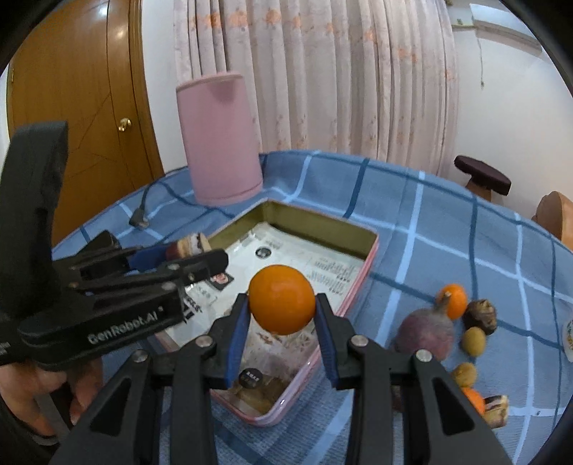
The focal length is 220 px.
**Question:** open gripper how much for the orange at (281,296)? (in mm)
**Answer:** 34 mm

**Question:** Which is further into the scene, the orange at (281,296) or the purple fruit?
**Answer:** the purple fruit

